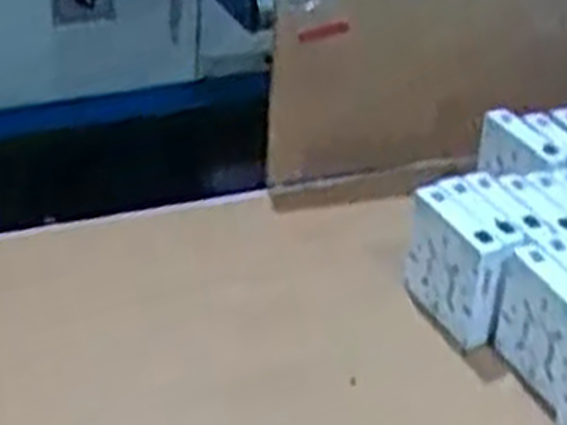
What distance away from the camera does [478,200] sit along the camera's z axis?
850 mm

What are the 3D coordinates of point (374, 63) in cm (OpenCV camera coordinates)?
(7.6, -12.5, 98.0)

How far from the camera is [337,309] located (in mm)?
886

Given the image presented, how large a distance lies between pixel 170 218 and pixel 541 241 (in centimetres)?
32.1

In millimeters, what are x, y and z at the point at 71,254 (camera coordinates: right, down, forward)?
(-165, 32, 929)

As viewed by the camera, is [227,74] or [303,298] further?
[227,74]

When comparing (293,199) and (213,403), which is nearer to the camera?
(213,403)

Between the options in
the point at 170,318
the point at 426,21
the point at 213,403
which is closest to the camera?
the point at 213,403

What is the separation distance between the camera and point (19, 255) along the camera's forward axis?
0.912m

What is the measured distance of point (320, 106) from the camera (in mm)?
1005

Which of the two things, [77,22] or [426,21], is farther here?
[77,22]

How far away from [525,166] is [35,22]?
3.483 ft

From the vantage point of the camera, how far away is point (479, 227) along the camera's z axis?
814 mm

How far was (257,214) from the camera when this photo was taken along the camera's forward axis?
0.989 m

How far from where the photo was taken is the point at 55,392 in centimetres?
78.3

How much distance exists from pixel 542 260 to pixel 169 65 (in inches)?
39.81

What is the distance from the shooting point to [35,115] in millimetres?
1659

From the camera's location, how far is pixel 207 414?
2.550ft

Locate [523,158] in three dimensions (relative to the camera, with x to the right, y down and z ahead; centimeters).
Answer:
(19.0, -4.3, 92.5)

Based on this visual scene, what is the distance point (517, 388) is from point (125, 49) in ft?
3.552

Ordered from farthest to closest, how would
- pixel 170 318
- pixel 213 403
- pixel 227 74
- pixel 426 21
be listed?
pixel 227 74 → pixel 426 21 → pixel 170 318 → pixel 213 403

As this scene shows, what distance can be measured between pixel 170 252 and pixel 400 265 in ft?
0.594
